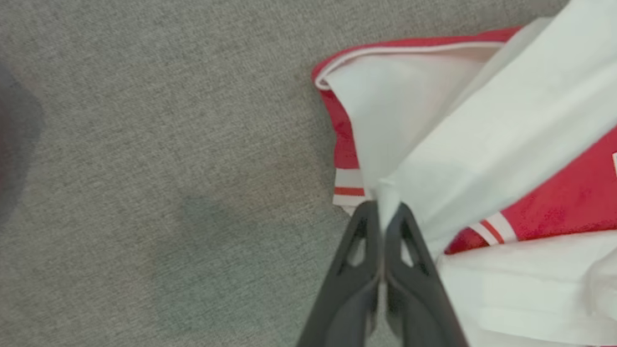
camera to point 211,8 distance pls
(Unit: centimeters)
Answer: 17.9cm
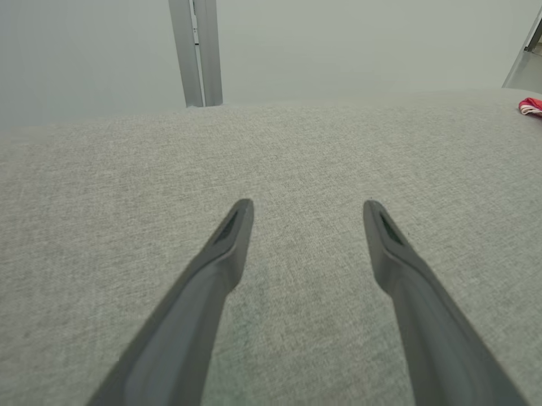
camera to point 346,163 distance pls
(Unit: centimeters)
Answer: 19.7cm
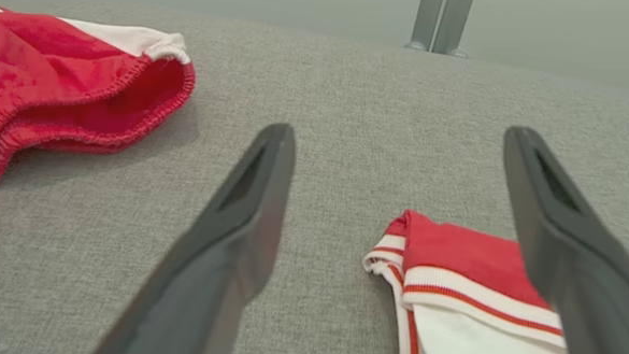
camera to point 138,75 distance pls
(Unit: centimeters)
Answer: 27.5cm
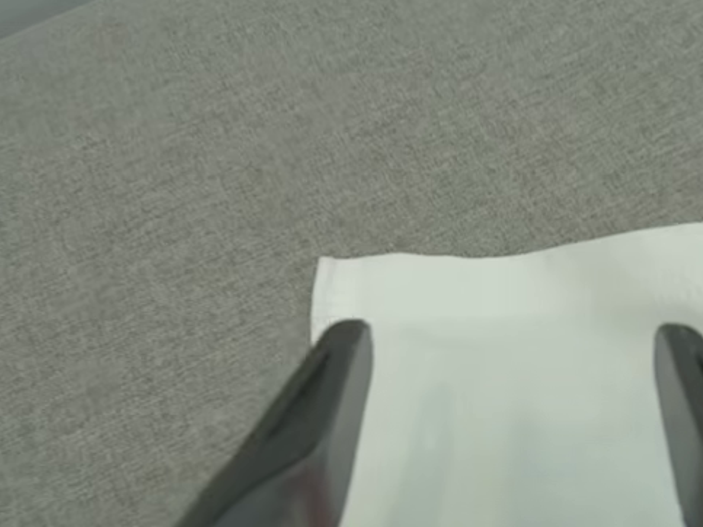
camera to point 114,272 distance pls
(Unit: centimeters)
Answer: 20.5cm
